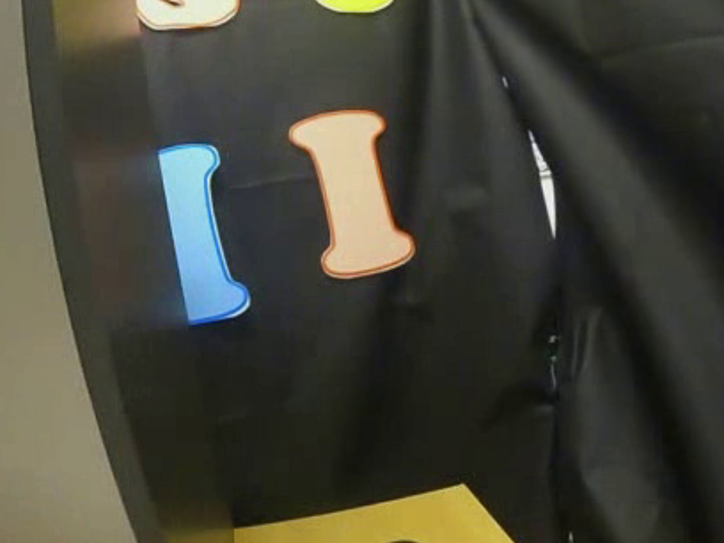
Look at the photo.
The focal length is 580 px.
Operator: Estimate the camera's range to the surface at (243, 102).
Robot: 85 cm
Operator: How far does the camera sit from the surface at (194, 142)?
Robot: 80 cm
Operator: Is it more than 160 cm from the camera to the surface at (188, 208)? (yes/no)
Robot: no
Operator: The surface at (188, 208) from the surface at (194, 142), distance?
Robot: 13 cm
Operator: How far is the surface at (123, 306) to the surface at (503, 199)?
Robot: 77 cm
Operator: Looking at this photo, what's the depth of the surface at (293, 107)?
Robot: 88 cm
Operator: Which is the closer of the two, the surface at (322, 0) or the surface at (123, 306)?
Robot: the surface at (123, 306)
